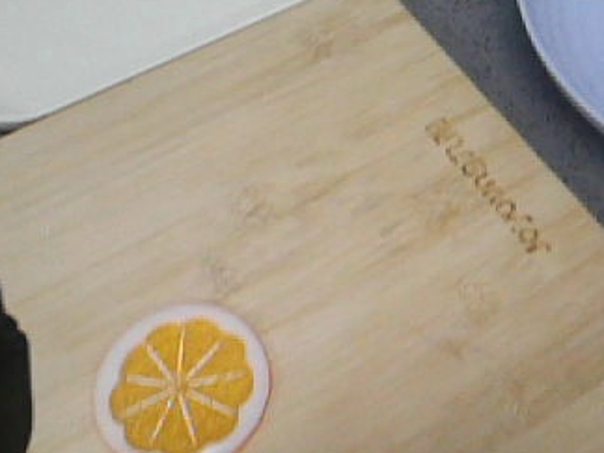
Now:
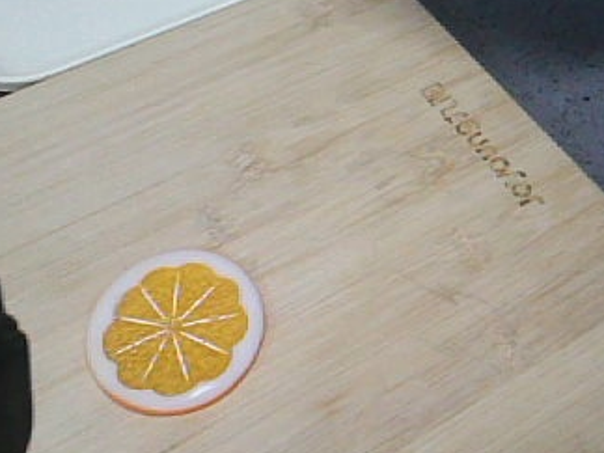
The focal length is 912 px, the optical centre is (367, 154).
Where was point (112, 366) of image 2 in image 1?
[120, 427]
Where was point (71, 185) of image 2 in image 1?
[74, 233]
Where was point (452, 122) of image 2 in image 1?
[457, 162]
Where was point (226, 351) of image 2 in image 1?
[233, 411]
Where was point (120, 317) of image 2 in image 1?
[126, 377]
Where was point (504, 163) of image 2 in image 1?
[511, 206]
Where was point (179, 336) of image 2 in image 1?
[185, 396]
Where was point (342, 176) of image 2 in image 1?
[346, 220]
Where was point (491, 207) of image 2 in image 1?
[497, 255]
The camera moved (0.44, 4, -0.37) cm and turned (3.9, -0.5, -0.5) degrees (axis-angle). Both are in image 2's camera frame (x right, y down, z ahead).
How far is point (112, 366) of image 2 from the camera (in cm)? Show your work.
In image 1: (120, 427)
Lens distortion: small
Corrected for the turn = (120, 427) rotated by (-3.9, 0.5, 0.5) degrees = (120, 493)
Parallax in y = 493 - 366 = 127 px
Pixels from centre = 493 - 154 = 339 px
Depth = (focal length × move down - pixels from centre × move ahead) / parallax = (912 × 4 - 339 × (-0.37)) / 127 = (3648 - (-125.43)) / 127 = 3773.43 / 127 = 29.7 cm
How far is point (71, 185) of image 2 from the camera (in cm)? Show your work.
In image 1: (74, 233)
Lens distortion: small
Corrected for the turn = (74, 233) rotated by (-3.9, 0.5, 0.5) degrees = (79, 293)
Parallax in y = 293 - 185 = 108 px
Pixels from centre = 293 - 154 = 139 px
Depth = (focal length × move down - pixels from centre × move ahead) / parallax = (912 × 4 - 139 × (-0.37)) / 108 = (3648 - (-51.43)) / 108 = 3699.43 / 108 = 34.3 cm
